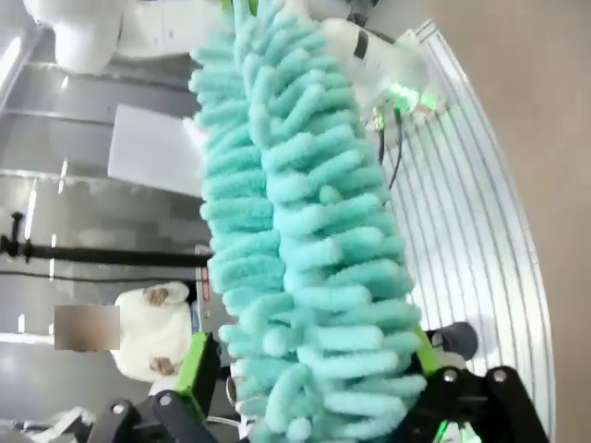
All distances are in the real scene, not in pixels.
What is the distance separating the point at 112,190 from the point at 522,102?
266.4cm

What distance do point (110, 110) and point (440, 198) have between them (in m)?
2.899

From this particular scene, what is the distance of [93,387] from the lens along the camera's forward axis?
1766 mm

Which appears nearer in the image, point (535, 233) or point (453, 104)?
point (535, 233)

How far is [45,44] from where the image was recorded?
2.170 metres

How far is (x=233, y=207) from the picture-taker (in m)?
0.172

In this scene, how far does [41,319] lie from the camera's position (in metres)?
1.769

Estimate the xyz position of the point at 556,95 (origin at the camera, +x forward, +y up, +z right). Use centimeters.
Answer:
(30.0, 16.8, 32.8)

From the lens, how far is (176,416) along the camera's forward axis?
0.093m

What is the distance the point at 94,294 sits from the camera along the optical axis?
6.666 feet

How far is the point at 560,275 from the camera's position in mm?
299

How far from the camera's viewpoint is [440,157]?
61.5 centimetres

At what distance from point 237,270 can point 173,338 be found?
5.439 ft

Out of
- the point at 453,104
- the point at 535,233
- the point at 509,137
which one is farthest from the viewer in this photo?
the point at 453,104

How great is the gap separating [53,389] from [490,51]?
265.8 centimetres

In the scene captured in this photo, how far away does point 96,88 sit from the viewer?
247.4 cm

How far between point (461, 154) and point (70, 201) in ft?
8.505

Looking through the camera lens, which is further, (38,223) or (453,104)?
(38,223)

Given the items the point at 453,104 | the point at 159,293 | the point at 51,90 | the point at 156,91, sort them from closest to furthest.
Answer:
1. the point at 453,104
2. the point at 159,293
3. the point at 51,90
4. the point at 156,91

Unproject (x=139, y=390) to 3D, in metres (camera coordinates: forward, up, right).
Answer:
(1.909, -1.113, -1.070)

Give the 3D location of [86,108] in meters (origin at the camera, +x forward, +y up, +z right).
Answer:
(2.374, 1.057, -1.843)

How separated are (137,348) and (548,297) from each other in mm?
1706

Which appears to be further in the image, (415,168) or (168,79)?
(168,79)
